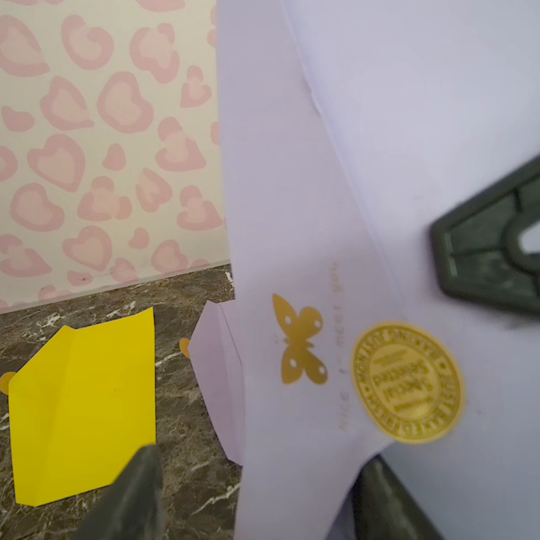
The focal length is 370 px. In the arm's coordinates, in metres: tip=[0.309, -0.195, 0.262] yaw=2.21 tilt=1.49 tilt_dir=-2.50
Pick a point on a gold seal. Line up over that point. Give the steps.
Gold seal: at (405, 382)
Spot straight below the gripper: (253, 465)
Offset right in the picture: about 0.034 m
Offset up in the picture: about -0.001 m
Picture right, in the arm's axes = (cos(yaw), sin(yaw)) = (cos(2.21), sin(2.21)) = (-0.597, 0.803)
Picture up, in the arm's axes = (-sin(yaw), cos(yaw)) = (-0.803, -0.597)
Move = offset right * picture right + offset up * picture up = 0.034 * (-0.597, 0.803) + (-0.001) * (-0.803, -0.597) = (-0.019, 0.028) m
Target = tip + move = (0.309, -0.195) + (-0.019, 0.028) = (0.290, -0.167) m
Length of the move = sqrt((-0.019)^2 + 0.028^2) = 0.034 m
Lined up to begin with (within 0.02 m)? 0.034 >= 0.02, so no
